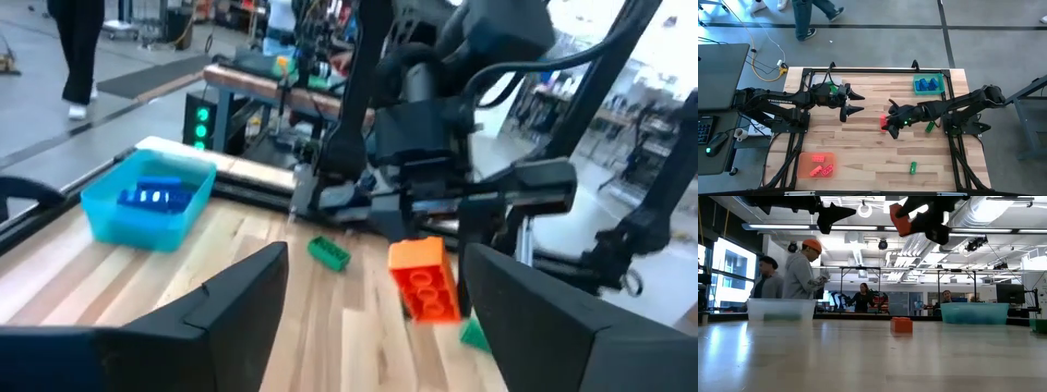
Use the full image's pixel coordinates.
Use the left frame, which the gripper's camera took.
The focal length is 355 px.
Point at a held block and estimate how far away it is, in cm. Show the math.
Position in the image: (429, 280)
Edges: (398, 289), (453, 276)
Size in pixels = sqrt((453 - 398)^2 + (289 - 276)^2) = 57 px
Real size: about 3.4 cm
Depth = focal length * real size / size in pixels = 355 * 3.4 / 57 = 21.2 cm
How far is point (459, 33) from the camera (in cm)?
24.8
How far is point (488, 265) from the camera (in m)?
0.09
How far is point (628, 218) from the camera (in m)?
0.70
